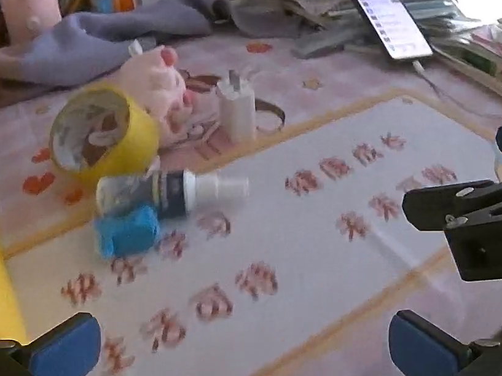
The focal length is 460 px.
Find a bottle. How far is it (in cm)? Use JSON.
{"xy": [171, 193], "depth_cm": 34.1}
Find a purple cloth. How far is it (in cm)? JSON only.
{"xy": [85, 46], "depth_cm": 54.2}
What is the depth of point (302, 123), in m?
0.454
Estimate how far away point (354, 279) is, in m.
0.304
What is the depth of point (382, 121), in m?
0.455
